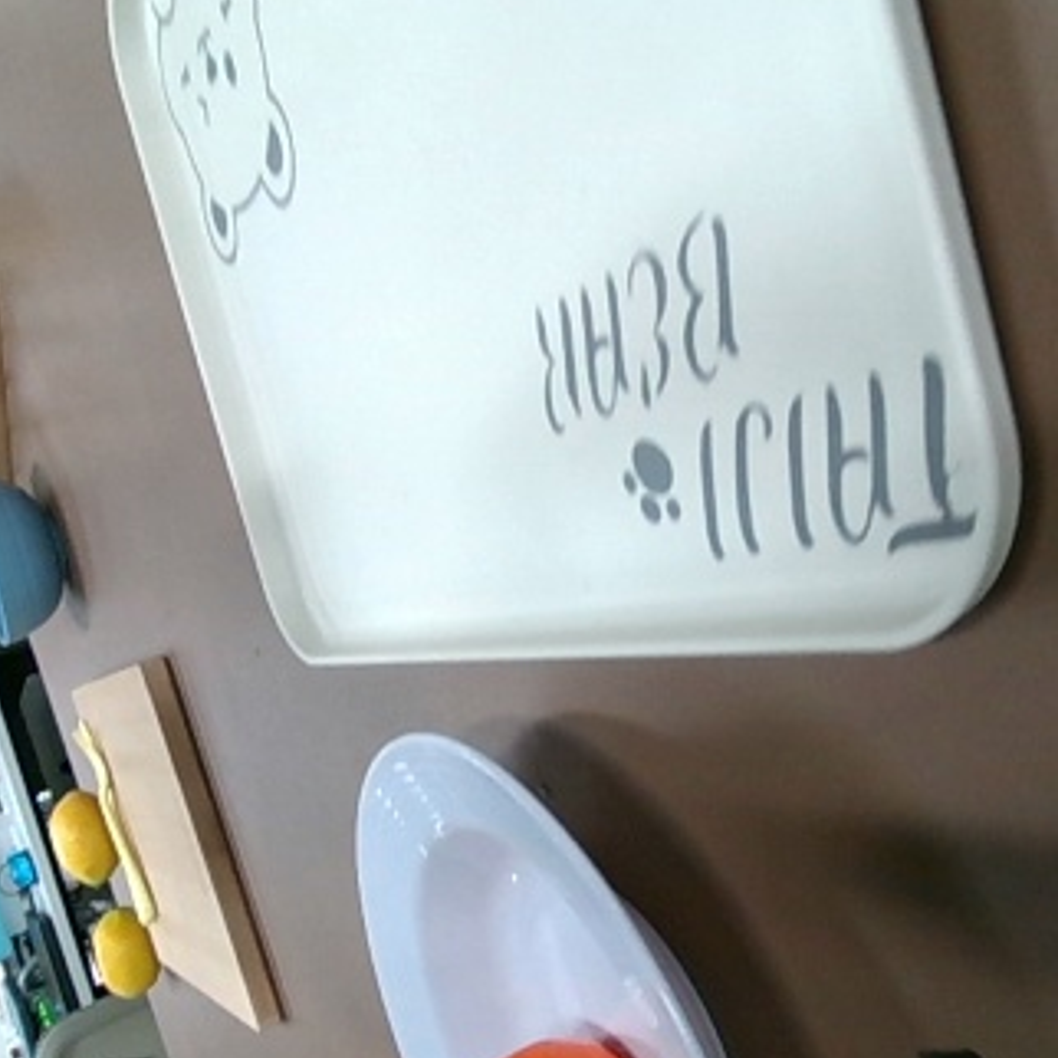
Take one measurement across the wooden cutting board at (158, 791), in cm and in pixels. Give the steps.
Real span ≈ 24.0 cm
Endpoints: (118, 670), (232, 1013)
Span in the image = √((232 - 118)² + (1013 - 670)²) = 361 px
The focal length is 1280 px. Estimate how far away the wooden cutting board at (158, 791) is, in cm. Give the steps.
Depth = focal length × real span / span in the image = 1280 × 24.0 / 361 = 85.1 cm
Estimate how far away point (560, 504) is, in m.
0.323
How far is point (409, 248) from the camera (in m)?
0.351
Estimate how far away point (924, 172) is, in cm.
19.9
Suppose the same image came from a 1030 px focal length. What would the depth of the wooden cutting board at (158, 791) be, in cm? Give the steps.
Depth = focal length × real span / span in the image = 1030 × 24.0 / 361 = 68.5 cm
